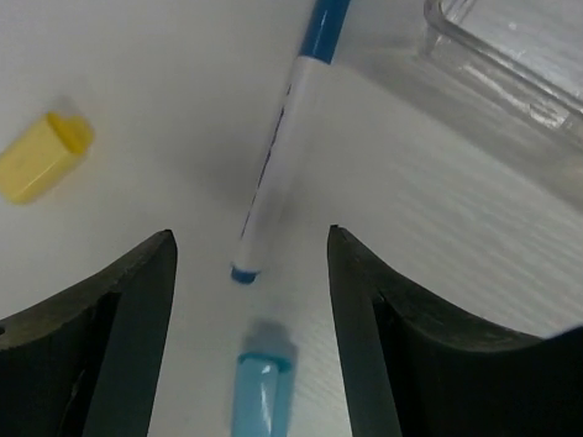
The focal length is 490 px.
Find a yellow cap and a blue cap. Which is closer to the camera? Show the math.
Yellow cap: pixel (56, 142), depth ≈ 20.2 cm
Blue cap: pixel (327, 19), depth ≈ 18.2 cm
Depths: 18.2 < 20.2
Closer to the camera: blue cap
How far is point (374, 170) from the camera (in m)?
0.190
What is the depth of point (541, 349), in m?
0.037
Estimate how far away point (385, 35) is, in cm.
18.4
